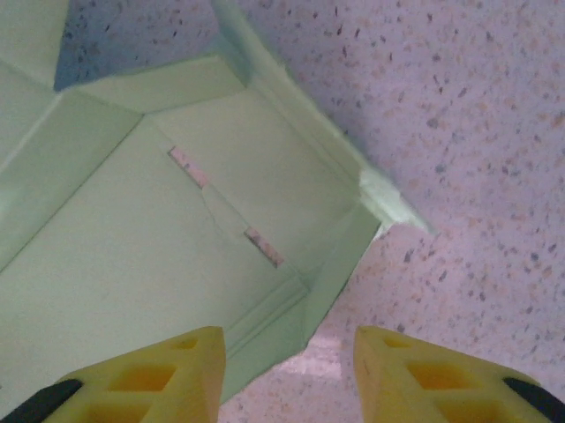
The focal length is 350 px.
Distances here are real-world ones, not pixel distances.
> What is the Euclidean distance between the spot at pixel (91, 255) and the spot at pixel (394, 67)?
14.8 cm.
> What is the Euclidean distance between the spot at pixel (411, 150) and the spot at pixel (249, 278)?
8.4 cm.
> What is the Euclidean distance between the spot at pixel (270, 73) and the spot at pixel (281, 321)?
10.0 cm.
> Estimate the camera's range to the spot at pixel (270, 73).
12.8 cm.
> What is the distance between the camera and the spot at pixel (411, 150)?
13.1 cm.
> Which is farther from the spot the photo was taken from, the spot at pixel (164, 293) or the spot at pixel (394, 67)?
The spot at pixel (164, 293).
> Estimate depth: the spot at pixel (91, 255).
15.4 cm.
